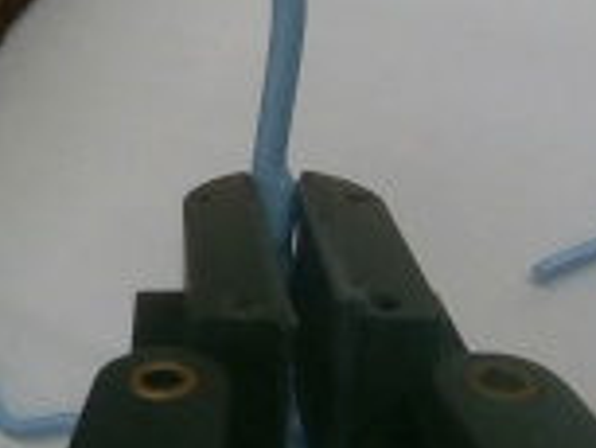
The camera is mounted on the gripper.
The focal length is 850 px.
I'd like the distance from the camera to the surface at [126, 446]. About 61mm
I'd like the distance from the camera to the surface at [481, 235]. About 232mm
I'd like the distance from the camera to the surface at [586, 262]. About 223mm
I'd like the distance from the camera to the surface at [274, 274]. About 86mm
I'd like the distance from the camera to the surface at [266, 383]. About 78mm
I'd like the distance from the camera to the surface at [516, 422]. About 68mm
